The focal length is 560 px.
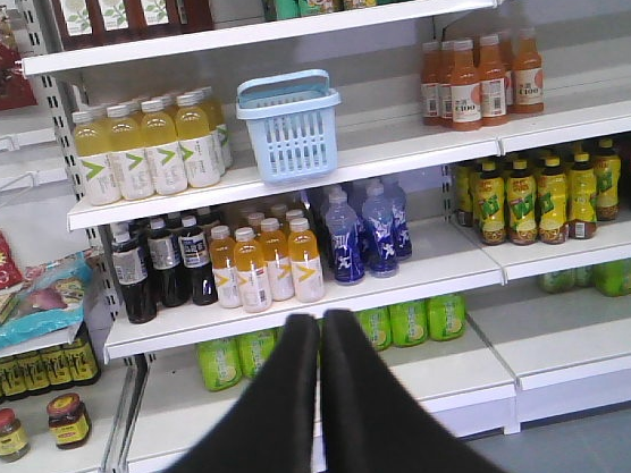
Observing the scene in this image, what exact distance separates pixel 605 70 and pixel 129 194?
1.255m

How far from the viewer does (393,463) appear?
0.067m

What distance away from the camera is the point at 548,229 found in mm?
1315

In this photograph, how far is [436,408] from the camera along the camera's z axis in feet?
4.236

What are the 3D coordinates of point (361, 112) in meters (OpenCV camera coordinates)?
(0.120, -0.323, 1.447)

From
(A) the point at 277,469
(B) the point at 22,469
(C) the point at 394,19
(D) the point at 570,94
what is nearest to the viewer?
(A) the point at 277,469

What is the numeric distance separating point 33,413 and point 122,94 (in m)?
0.820

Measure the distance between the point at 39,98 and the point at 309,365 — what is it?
1434 mm

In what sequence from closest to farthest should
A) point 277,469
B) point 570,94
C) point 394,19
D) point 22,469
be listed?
point 277,469, point 394,19, point 22,469, point 570,94

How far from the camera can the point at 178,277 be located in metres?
1.300

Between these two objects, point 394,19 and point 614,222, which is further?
point 614,222

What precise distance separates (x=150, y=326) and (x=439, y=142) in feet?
2.462

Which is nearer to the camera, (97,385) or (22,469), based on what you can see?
(22,469)

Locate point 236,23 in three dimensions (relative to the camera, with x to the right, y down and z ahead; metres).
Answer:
(-0.189, -0.510, 1.320)

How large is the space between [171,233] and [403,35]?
75.4cm

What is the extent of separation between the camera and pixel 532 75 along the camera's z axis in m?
1.300

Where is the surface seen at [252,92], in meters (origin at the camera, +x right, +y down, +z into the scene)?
(-0.154, -0.352, 1.355)

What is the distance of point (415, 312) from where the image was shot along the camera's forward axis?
4.738ft

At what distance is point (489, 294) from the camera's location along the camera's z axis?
1646mm

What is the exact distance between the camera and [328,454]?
0.307 ft

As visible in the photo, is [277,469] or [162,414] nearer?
[277,469]

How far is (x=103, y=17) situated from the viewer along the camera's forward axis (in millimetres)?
1001

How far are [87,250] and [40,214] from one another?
5.60 inches
